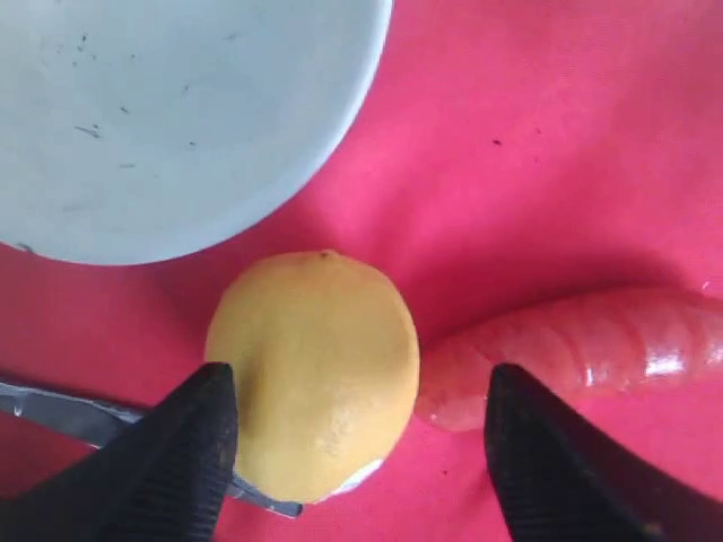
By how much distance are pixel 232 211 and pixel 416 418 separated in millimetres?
94

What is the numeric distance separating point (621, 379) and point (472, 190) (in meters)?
0.066

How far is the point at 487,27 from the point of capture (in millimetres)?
162

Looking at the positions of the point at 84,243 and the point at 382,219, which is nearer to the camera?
the point at 84,243

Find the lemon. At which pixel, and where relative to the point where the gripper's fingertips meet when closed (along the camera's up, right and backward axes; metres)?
(311,374), offset (0.006, -0.012, -0.004)

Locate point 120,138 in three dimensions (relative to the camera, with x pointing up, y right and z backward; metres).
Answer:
(0.034, -0.072, -0.170)

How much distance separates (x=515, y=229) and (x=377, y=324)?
6.1 cm

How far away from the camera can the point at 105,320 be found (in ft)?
0.605

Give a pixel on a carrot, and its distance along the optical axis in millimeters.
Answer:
(576,351), 148 millimeters

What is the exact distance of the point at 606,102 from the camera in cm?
16.1

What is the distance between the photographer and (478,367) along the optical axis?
151 millimetres

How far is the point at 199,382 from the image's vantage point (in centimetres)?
10.4

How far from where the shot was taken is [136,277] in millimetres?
182

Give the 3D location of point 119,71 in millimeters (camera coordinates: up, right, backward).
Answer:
(54, -73, -170)

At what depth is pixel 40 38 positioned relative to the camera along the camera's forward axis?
0.168 m

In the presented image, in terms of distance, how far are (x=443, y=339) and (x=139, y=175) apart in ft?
0.341

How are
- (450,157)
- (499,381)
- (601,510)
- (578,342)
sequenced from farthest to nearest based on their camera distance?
(450,157) > (578,342) > (499,381) > (601,510)

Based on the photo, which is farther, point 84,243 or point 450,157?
point 450,157

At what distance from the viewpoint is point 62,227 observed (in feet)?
0.435
